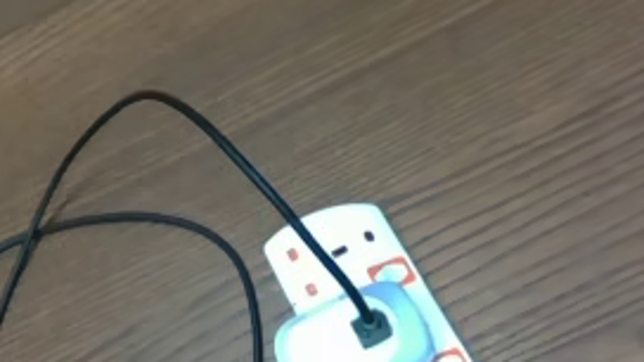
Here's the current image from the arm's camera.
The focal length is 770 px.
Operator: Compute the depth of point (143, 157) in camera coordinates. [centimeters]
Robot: 48.5 centimeters
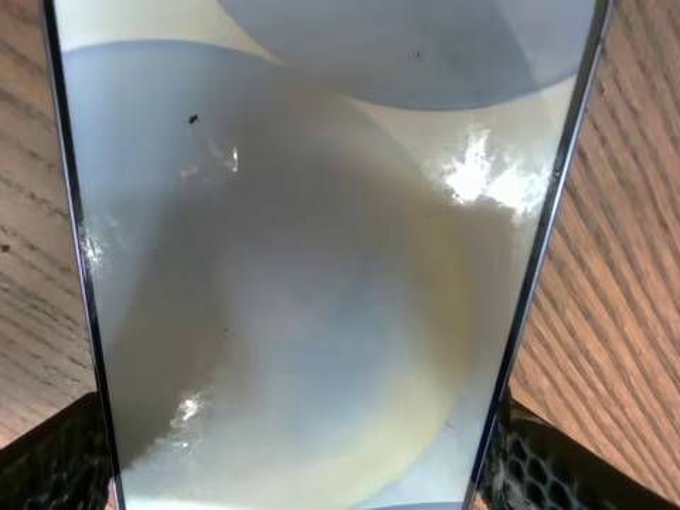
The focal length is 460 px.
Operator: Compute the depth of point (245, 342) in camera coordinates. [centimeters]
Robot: 8.1 centimeters
